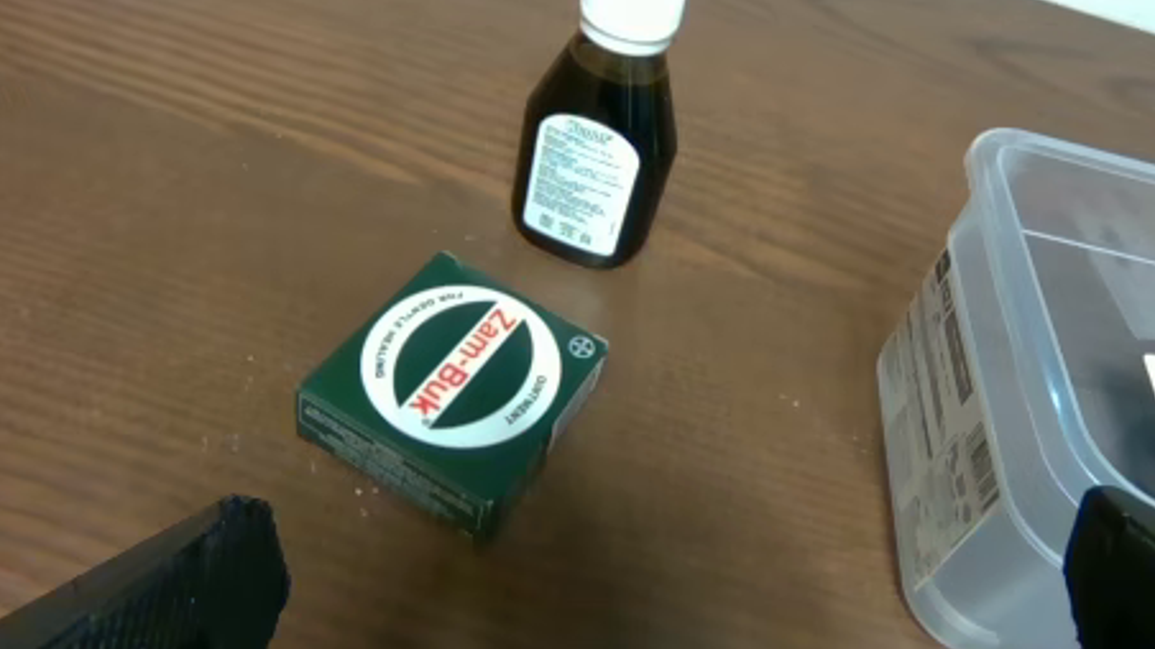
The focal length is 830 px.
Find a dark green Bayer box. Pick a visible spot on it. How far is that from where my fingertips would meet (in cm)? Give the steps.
Where the fingertips would meet: at (648, 536), depth ≈ 9.5 cm
Dark green Bayer box: at (440, 397), depth ≈ 23.0 cm
Ahead = object depth - fingertip depth = 23.0 - 9.5 = 13.5 cm
Right of the fingertips ≈ -5.9 cm
Down from the fingertips ≈ 0.9 cm
Distance = √(ahead² + right² + down²) = √(13.5² + (-5.9)² + 0.9²) = 14.8 cm
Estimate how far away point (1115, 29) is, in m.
0.581
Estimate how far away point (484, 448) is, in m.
0.224
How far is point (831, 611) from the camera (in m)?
0.240
